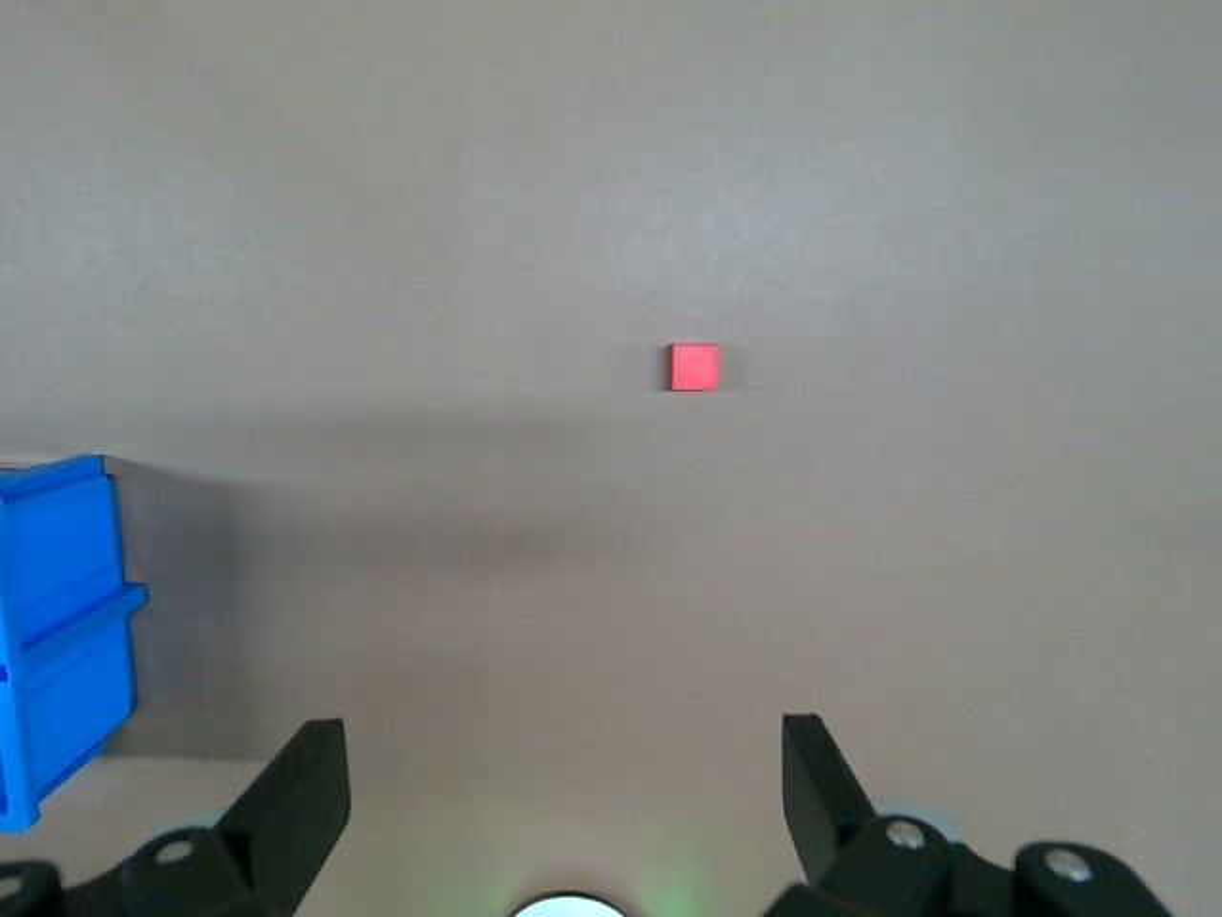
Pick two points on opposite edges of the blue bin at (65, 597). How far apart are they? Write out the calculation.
Real span ~ 24.9 cm
Edges: (73, 459), (73, 772)
Apparent span = 772 - 459 = 313 px
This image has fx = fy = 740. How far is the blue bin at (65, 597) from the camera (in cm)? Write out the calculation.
Depth = focal length * real span / apparent span = 740 * 24.9 / 313 = 58.9 cm
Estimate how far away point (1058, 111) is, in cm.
56.2
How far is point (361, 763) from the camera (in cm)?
68.1
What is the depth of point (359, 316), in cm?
60.2
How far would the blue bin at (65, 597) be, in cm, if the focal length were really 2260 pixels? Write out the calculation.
Depth = focal length * real span / apparent span = 2260 * 24.9 / 313 = 179.8 cm
